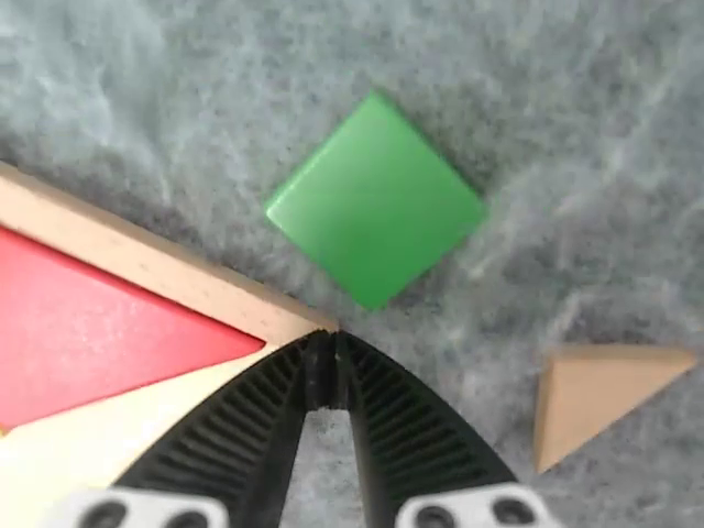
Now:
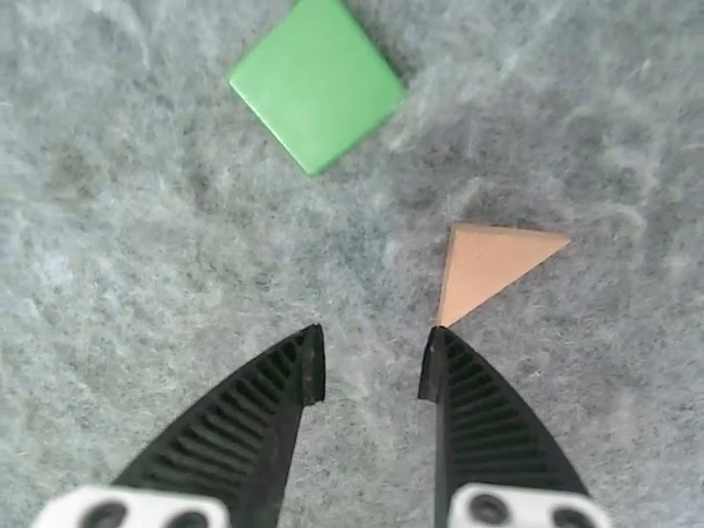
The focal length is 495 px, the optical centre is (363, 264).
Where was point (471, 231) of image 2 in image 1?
[573, 360]
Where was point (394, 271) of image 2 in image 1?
[475, 402]
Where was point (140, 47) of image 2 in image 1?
[158, 181]
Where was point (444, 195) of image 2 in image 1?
[533, 313]
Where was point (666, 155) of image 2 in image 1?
out of view
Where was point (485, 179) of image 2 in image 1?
[582, 291]
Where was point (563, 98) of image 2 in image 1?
[679, 191]
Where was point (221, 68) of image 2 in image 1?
[253, 193]
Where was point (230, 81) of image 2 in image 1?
[268, 214]
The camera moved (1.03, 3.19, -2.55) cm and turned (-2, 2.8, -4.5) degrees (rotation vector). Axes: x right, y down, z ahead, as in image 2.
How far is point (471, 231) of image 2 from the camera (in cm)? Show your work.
In image 1: (573, 360)
Lens distortion: small
Corrected for the turn = (573, 360) rotated by (2, -2.8, 4.5) degrees = (537, 355)
Shift in y = 355 − 231 = 124 px
Pixels from centre = 355 − 264 = 91 px
Depth = (focal length × move down − pixels from centre × move ahead) / shift = (495 × 3.19 − 91 × (-2.55)) / 124 = (1579.05 − (-232.05)) / 124 = 1811.1 / 124 = 14.6 cm
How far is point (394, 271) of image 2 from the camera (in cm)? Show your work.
In image 1: (475, 402)
Lens distortion: small
Corrected for the turn = (475, 402) rotated by (2, -2.8, 4.5) degrees = (439, 390)
Shift in y = 390 − 271 = 119 px
Pixels from centre = 390 − 264 = 126 px
Depth = (focal length × move down − pixels from centre × move ahead) / shift = (495 × 3.19 − 126 × (-2.55)) / 119 = (1579.05 − (-321.3)) / 119 = 1900.35 / 119 = 16.0 cm
